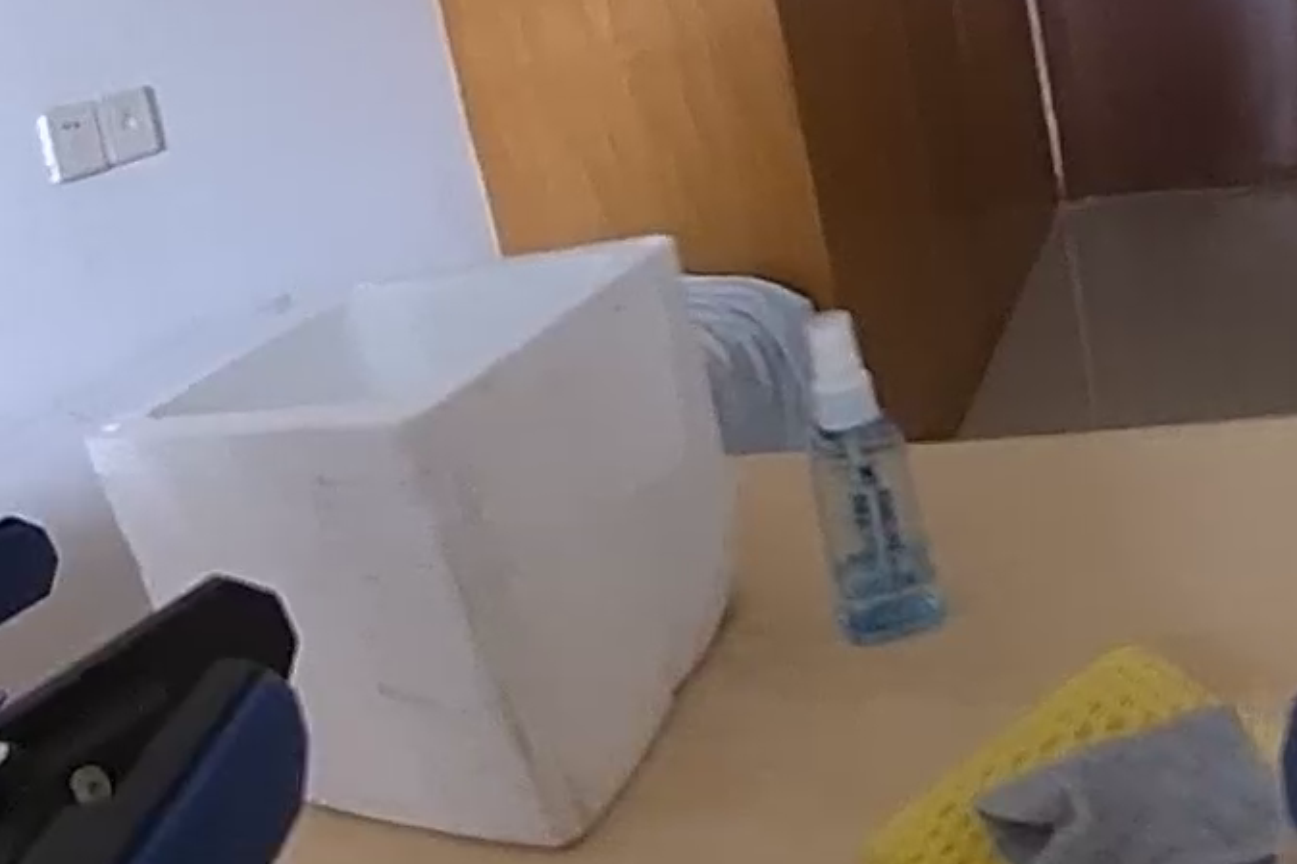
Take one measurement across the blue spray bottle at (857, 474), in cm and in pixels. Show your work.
Actual span ≈ 13.0 cm
Edges: (819, 317), (897, 639)
Span in the image = √((897 − 819)² + (639 − 317)²) = 331 px
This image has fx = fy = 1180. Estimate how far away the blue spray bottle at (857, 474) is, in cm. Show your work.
Distance = focal length × actual span ÷ span in the image = 1180 × 13.0 ÷ 331 = 46.3 cm
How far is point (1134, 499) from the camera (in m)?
0.51
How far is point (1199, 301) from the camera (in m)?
2.92
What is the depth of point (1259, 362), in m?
2.47
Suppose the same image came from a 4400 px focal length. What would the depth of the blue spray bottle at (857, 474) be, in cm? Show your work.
Distance = focal length × actual span ÷ span in the image = 4400 × 13.0 ÷ 331 = 172.8 cm
